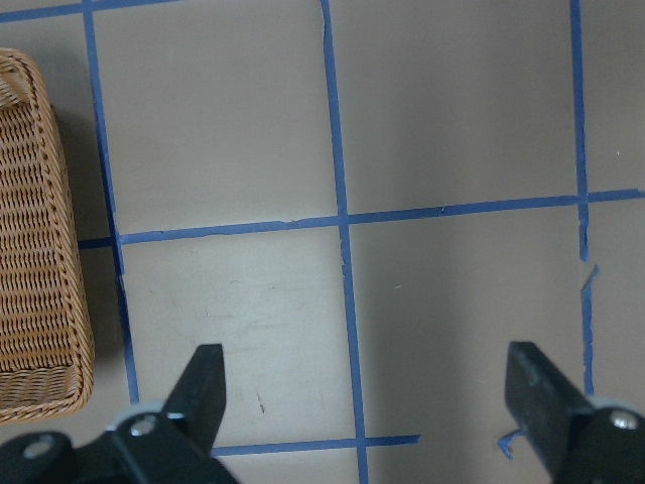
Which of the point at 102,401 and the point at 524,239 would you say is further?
the point at 102,401

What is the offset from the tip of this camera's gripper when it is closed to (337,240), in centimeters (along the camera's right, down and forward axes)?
(-0.5, -3.8, 32.2)

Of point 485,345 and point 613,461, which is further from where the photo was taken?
point 485,345

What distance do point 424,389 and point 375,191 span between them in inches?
8.37

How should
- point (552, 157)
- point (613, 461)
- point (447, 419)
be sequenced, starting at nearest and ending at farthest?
1. point (613, 461)
2. point (552, 157)
3. point (447, 419)

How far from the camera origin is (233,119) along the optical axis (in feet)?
1.554

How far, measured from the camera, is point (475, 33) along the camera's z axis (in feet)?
1.496

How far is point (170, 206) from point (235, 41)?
0.177 m

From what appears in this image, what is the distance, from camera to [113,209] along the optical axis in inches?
19.19

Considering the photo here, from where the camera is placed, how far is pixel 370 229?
47.8cm

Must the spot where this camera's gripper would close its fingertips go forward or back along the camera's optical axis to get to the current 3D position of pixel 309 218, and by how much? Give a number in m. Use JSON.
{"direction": "forward", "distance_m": 0.321}

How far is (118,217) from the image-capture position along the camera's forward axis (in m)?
0.488

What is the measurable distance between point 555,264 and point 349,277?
0.682 ft

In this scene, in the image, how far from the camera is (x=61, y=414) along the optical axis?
0.445 metres

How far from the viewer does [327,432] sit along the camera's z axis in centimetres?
50.1

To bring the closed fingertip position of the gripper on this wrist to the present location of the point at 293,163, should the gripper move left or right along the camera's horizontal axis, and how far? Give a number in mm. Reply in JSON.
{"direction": "left", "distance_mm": 49}

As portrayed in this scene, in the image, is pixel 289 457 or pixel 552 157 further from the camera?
pixel 289 457

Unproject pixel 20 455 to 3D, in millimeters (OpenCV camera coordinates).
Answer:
(-59, 41, 90)

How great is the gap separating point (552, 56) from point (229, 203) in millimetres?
349

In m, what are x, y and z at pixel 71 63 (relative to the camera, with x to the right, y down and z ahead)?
(-0.263, -0.179, 0.475)

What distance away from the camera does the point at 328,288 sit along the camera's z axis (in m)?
0.486

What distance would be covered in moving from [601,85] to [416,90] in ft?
0.583

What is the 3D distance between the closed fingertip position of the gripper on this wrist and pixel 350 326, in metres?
0.333

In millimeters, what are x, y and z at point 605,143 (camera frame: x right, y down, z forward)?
(268, -95, 460)

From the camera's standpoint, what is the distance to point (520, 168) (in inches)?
18.34

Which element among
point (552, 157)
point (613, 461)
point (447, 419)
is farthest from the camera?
point (447, 419)

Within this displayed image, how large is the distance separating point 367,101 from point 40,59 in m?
0.333
